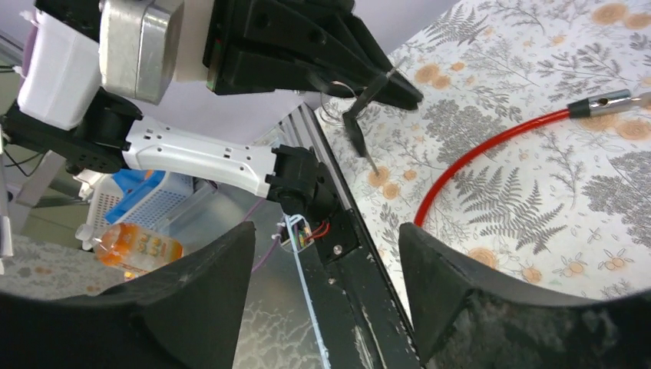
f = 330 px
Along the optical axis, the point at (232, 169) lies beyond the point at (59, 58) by 16.6 centimeters.
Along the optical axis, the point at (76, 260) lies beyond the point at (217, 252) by 185.5 centimeters.
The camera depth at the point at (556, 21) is 51.4 centimeters.
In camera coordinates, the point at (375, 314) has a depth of 45.6 centimeters.
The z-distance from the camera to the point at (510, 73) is 51.5 centimeters.
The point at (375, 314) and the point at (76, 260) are 218.8 centimeters apart.
